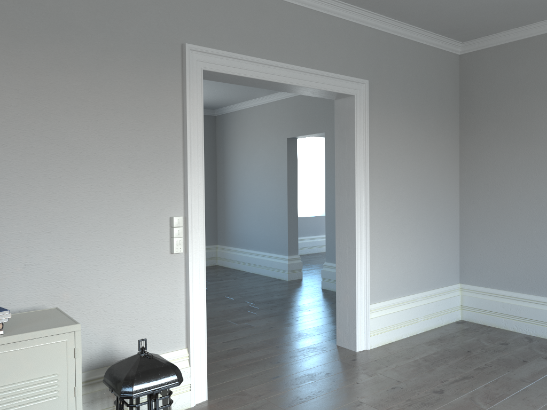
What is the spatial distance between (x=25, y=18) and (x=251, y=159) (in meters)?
5.34

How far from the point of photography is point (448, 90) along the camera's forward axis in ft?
15.2

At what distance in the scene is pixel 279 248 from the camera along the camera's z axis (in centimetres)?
708

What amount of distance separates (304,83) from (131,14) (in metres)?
1.30

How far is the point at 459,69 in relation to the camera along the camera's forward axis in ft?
15.6

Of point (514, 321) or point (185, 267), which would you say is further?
point (514, 321)

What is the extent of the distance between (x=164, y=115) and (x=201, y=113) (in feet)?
0.79

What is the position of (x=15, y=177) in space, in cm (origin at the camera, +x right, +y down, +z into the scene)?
(-126, -12, 232)

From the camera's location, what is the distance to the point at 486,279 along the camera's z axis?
180 inches

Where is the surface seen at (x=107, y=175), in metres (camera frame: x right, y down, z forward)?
(-0.91, -0.15, 2.59)

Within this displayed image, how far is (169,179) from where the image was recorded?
282cm

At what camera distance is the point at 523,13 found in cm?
386

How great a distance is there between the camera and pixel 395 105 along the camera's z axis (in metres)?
4.12

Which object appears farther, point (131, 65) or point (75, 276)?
point (131, 65)

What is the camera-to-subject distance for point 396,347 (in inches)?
154

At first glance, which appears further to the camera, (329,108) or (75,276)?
(329,108)

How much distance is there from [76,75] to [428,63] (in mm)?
3202

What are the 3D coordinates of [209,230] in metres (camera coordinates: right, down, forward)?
(-1.13, 0.50, 8.36)

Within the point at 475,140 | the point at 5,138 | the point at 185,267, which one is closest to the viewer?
the point at 5,138

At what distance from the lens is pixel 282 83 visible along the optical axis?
333cm

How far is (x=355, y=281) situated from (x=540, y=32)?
106 inches

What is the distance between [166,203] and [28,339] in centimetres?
112

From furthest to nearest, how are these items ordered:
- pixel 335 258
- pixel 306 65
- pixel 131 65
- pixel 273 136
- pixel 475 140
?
pixel 273 136
pixel 335 258
pixel 475 140
pixel 306 65
pixel 131 65
